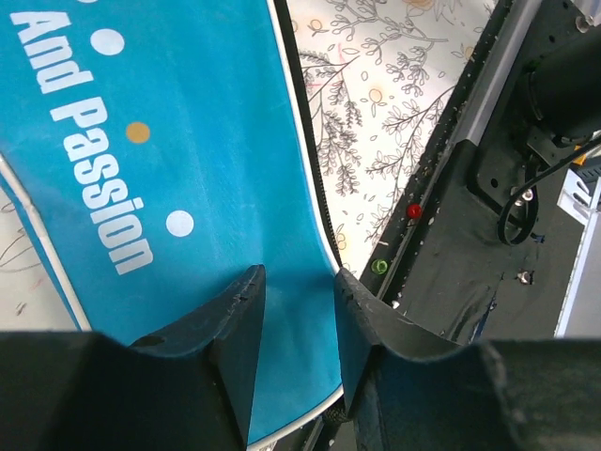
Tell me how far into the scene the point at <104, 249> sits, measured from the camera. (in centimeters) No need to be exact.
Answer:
Depth: 14 centimeters.
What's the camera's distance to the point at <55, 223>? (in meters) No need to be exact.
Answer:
Close to 0.14 meters.
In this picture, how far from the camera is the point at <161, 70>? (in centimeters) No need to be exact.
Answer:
Roughly 15 centimeters.
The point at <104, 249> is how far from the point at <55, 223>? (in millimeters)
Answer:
~21 millimeters
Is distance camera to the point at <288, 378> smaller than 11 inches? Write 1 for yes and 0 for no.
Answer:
1
